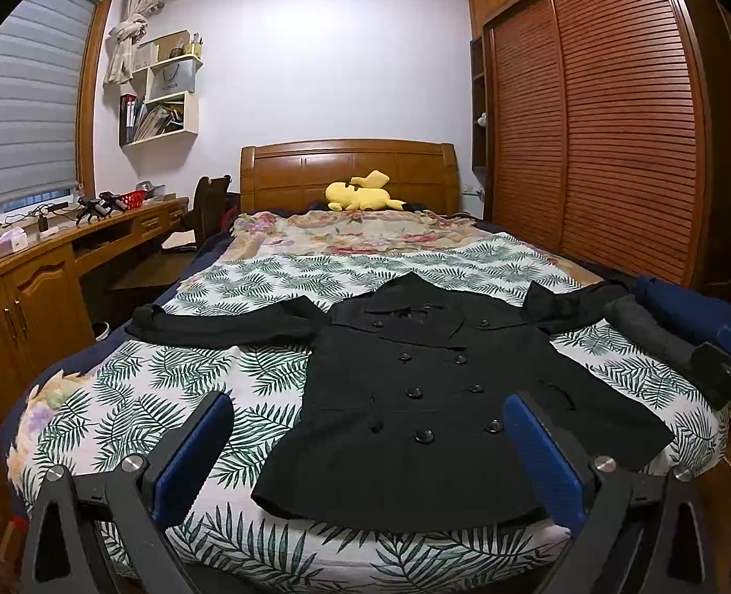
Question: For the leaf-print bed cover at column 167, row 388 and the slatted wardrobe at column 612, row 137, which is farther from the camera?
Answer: Farther: the slatted wardrobe

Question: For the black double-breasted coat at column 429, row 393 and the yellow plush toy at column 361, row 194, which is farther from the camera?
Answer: Farther: the yellow plush toy

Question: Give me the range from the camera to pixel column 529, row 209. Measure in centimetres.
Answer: 142.9 cm from the camera.

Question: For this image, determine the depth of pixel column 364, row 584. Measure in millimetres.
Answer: It's roughly 204 mm from the lens.

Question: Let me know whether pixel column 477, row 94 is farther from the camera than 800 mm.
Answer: yes

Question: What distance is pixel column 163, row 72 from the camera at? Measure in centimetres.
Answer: Close to 144.9 cm.

